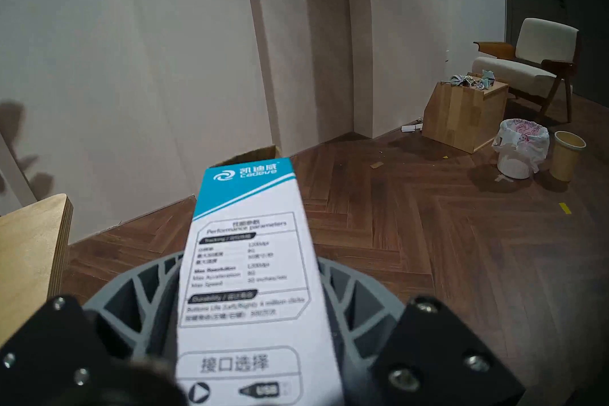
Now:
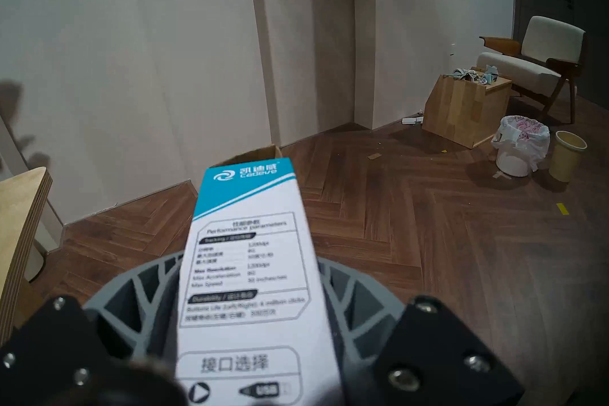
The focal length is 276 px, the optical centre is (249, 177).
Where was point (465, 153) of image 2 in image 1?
[466, 158]
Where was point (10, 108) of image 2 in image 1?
[12, 129]
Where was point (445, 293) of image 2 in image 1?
[457, 299]
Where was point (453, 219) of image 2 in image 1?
[459, 224]
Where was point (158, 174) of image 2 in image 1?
[162, 190]
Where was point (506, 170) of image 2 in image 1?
[507, 173]
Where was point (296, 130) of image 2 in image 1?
[297, 142]
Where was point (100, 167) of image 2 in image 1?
[104, 186]
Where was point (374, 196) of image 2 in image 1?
[379, 205]
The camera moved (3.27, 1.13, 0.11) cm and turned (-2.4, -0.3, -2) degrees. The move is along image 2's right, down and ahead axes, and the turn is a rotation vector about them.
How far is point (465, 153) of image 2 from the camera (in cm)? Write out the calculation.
In image 1: (466, 158)
Lens distortion: too large to triangulate
Estimated depth ≈ 148.7 cm
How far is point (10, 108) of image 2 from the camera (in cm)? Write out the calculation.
In image 1: (12, 129)
Lens distortion: too large to triangulate
Estimated depth ≈ 115.3 cm
